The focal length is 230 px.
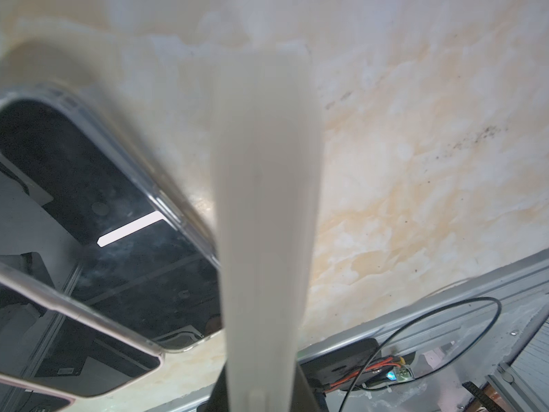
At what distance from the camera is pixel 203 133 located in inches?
3.60

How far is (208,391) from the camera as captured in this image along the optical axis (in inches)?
2.49

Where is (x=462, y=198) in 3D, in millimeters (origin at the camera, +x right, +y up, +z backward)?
(119, 4, -154)

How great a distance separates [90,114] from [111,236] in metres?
0.050

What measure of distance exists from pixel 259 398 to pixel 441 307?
218 millimetres

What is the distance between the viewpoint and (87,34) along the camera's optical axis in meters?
0.068

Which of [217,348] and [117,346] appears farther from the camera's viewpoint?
[217,348]

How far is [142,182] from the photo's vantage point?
9.3cm

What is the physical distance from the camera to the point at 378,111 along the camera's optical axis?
0.107m

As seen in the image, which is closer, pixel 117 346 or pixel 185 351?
pixel 117 346

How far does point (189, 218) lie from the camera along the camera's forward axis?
109mm

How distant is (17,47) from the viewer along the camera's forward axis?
0.214ft

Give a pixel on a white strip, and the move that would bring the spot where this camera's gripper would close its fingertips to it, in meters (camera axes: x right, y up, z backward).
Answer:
(132, 229), offset (-0.060, 0.044, -0.009)

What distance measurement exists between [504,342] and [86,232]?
0.465 metres

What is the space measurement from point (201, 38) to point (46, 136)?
0.060 m

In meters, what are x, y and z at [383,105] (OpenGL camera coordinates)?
(0.047, 0.041, -0.106)

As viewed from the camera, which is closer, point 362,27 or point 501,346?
point 362,27

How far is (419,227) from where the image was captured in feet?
0.523
